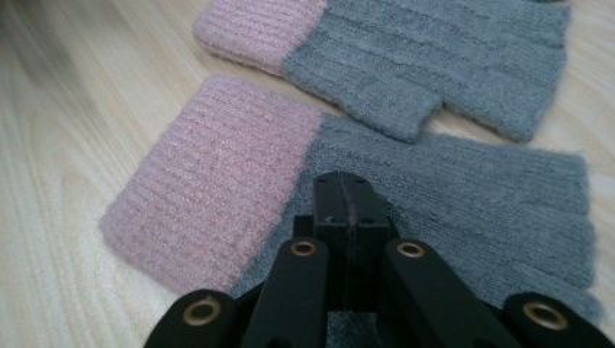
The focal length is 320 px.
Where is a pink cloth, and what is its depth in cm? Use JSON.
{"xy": [190, 219], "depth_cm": 11.5}
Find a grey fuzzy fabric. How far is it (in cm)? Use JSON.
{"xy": [488, 200], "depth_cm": 11.1}
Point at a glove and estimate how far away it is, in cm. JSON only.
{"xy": [393, 57], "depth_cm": 13.2}
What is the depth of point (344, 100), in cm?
12.6
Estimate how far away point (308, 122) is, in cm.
12.5
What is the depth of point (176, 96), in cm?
14.9
